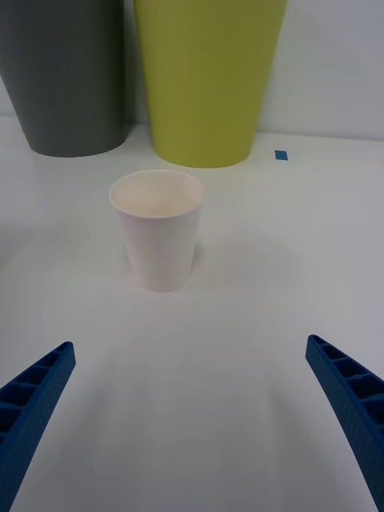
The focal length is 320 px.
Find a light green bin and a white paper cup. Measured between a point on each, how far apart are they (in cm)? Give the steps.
Light green bin: pixel (209, 80), depth: about 37.4 cm
White paper cup: pixel (158, 227), depth: about 21.2 cm
Difference in the image plane: about 19.7 cm
Depth difference = 37.4 - 21.2 = 16.2 cm
Straight-line distance = sqrt(difference in the image plane^2 + depth difference^2) = sqrt(19.7^2 + 16.2^2) = 25.5 cm
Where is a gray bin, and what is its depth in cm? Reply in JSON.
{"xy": [68, 77], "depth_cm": 39.2}
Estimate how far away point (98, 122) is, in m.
0.452
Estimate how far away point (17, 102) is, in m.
0.426
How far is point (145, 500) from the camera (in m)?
0.157
